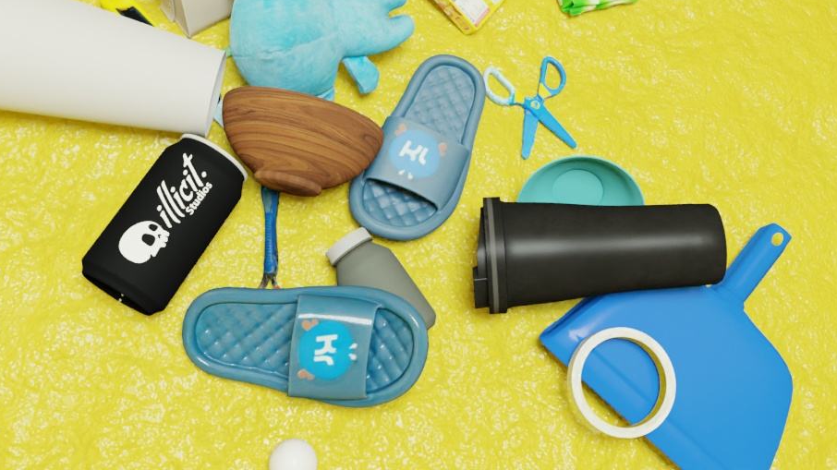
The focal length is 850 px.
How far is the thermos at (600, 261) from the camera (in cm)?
76.5
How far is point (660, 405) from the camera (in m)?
0.742
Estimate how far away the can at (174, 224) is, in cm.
73.9
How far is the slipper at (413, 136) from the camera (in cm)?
82.7
